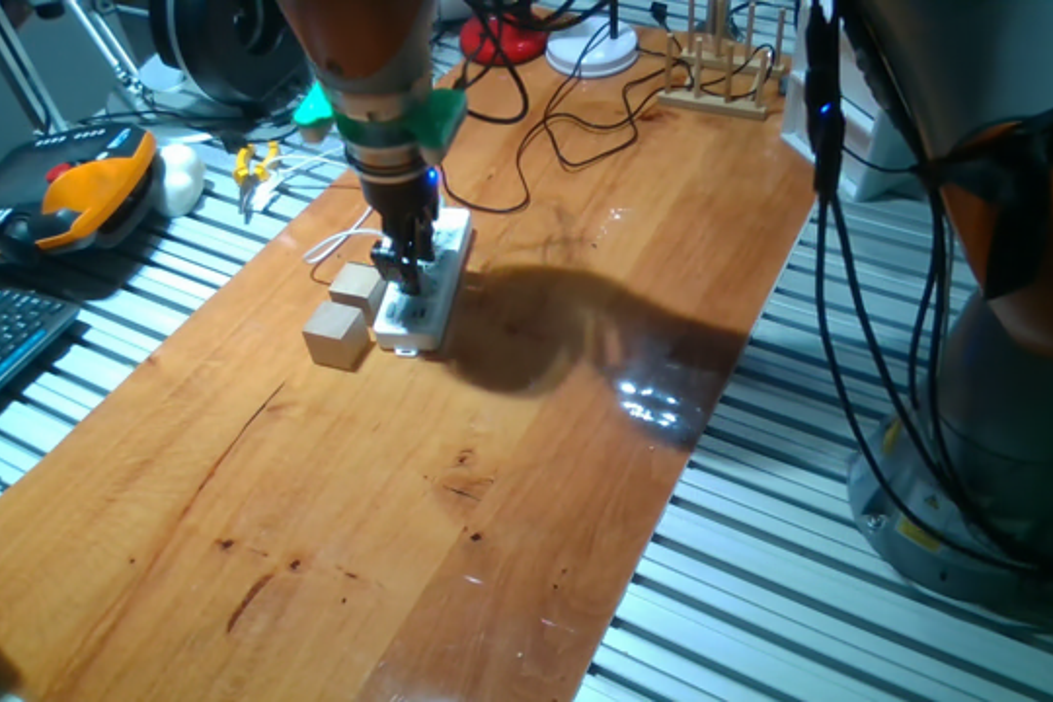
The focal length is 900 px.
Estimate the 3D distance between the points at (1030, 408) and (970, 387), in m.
0.043
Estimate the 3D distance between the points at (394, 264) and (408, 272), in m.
0.050
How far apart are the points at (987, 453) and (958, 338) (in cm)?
9.0
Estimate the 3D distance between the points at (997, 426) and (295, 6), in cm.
61.6
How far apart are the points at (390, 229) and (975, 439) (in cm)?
56.9
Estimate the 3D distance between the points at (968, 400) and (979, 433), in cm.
2.6
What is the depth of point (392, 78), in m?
0.751
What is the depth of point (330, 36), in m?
0.703
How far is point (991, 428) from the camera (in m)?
0.660
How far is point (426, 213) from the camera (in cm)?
94.0
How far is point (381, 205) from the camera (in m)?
0.878
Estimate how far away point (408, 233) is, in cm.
91.9
